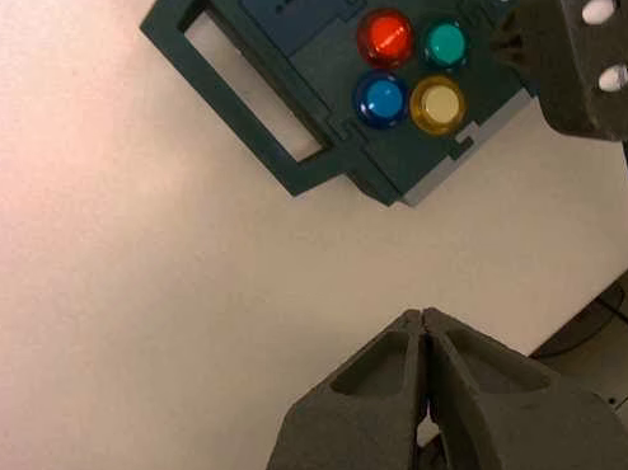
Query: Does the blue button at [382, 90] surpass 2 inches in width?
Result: No
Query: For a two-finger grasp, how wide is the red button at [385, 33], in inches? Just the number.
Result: 1.2
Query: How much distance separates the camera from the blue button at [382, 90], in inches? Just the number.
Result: 11.8
